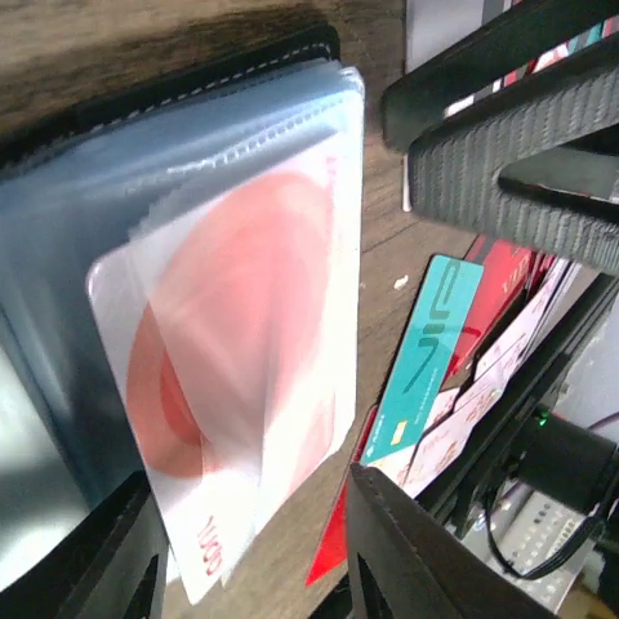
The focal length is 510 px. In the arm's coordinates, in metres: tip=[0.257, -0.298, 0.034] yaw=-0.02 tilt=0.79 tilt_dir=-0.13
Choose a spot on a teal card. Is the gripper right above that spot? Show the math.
Teal card: pixel (450, 283)
Going straight down, the gripper lands at: (229, 476)
Offset right in the image ≈ 0.132 m
Offset up in the image ≈ -0.010 m (measured in the arm's xy plane; from this camera angle, the point appears above the landing spot)
Image right, in the arm's axes = (cos(yaw), sin(yaw)) = (cos(-0.02), sin(-0.02)) = (1.000, -0.020)
Image up, in the arm's axes = (-sin(yaw), cos(yaw)) = (0.020, 1.000)
Move = offset right · image right + offset up · image up = 0.132 · (1.000, -0.020) + (-0.010) · (0.020, 1.000) = (0.132, -0.013) m
New position = tip + move = (0.257, -0.298) + (0.132, -0.013) = (0.389, -0.311) m
Length of the move = √(0.132² + (-0.013)²) = 0.133 m
Lined up (within 0.02 m)? 0.133 ≥ 0.02, so no
